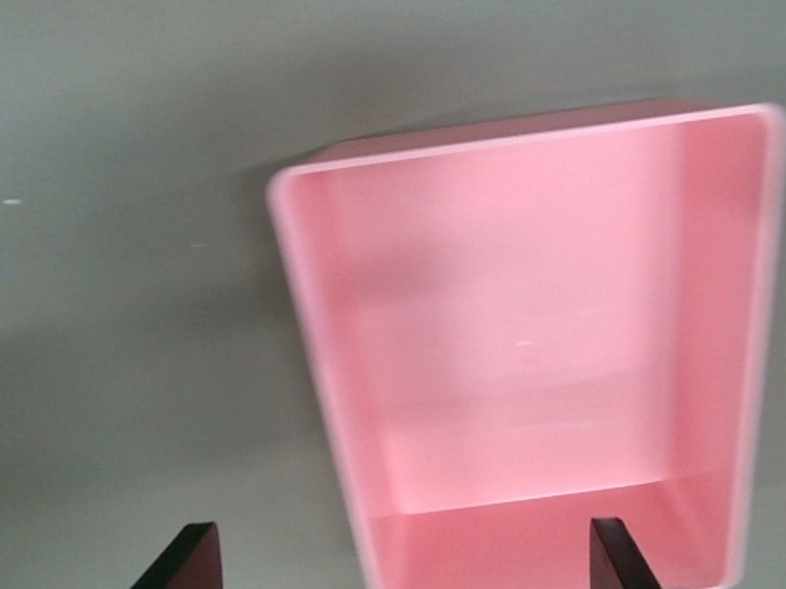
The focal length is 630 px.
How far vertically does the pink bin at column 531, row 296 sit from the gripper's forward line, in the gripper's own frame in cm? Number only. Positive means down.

-3.3

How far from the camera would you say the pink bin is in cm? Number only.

43.1

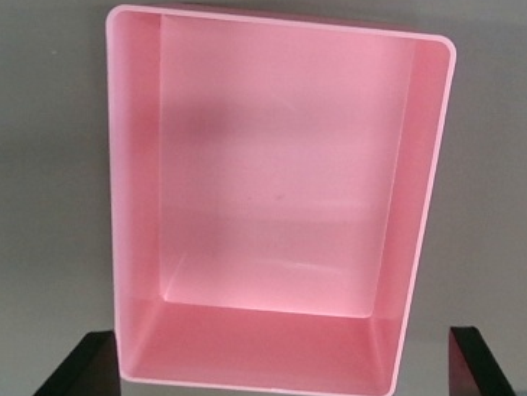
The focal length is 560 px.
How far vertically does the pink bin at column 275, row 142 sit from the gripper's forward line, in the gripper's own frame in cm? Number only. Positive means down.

-1.1

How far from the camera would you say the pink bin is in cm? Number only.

51.5

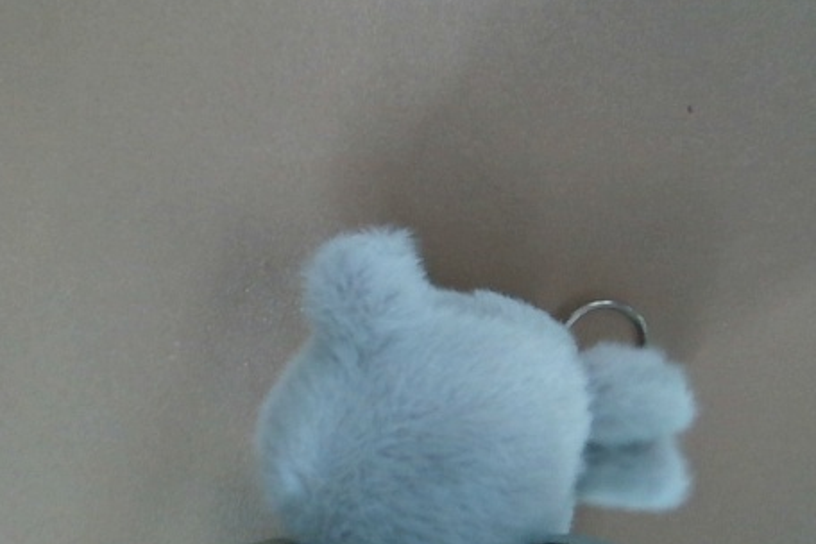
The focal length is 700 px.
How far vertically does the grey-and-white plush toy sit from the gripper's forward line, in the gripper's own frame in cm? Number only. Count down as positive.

-3.3

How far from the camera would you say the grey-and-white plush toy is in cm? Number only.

12.3

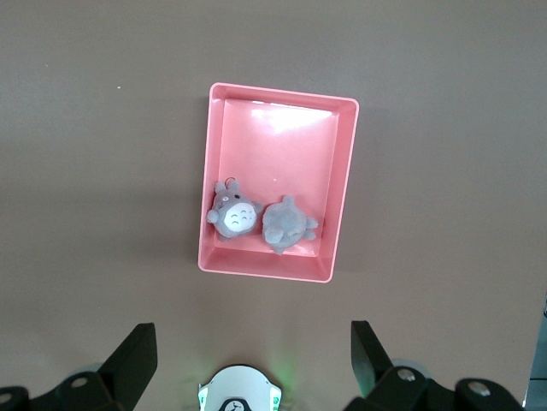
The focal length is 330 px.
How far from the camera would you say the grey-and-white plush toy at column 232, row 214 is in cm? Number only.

59.6

